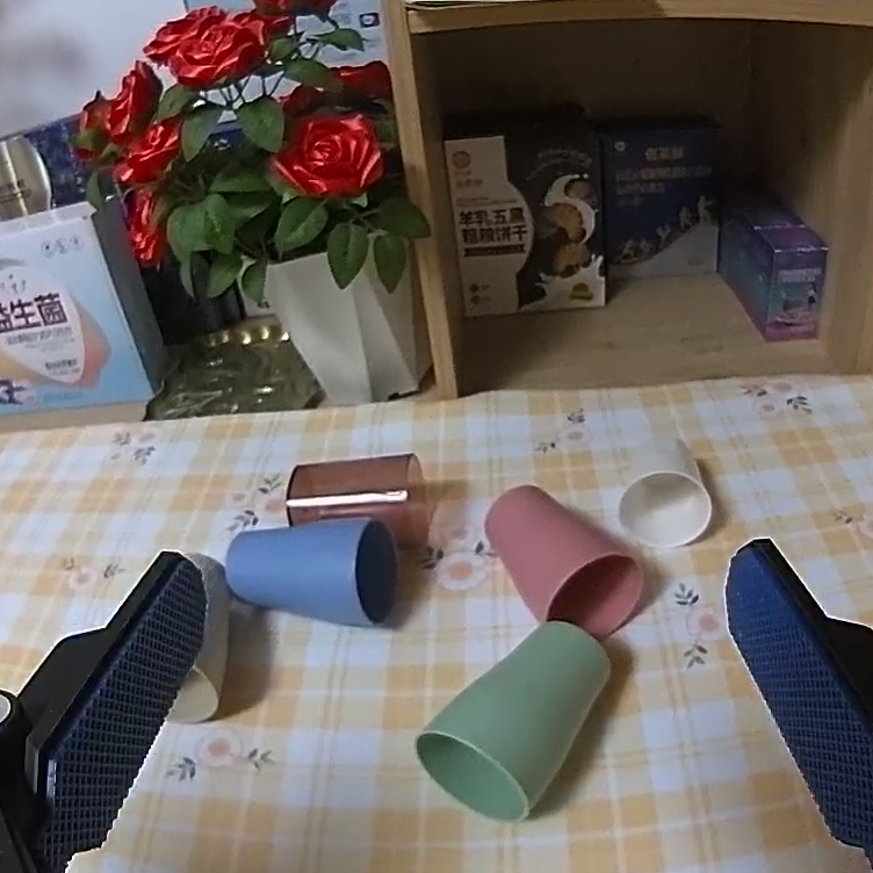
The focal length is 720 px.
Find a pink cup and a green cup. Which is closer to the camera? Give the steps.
Pink cup: at (571, 568), depth: about 40.6 cm
Green cup: at (500, 741), depth: about 31.5 cm
Compare the depths: 31.5 < 40.6
Closer to the camera: green cup
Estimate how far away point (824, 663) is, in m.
0.077
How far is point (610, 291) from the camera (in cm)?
89.8
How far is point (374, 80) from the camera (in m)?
0.625
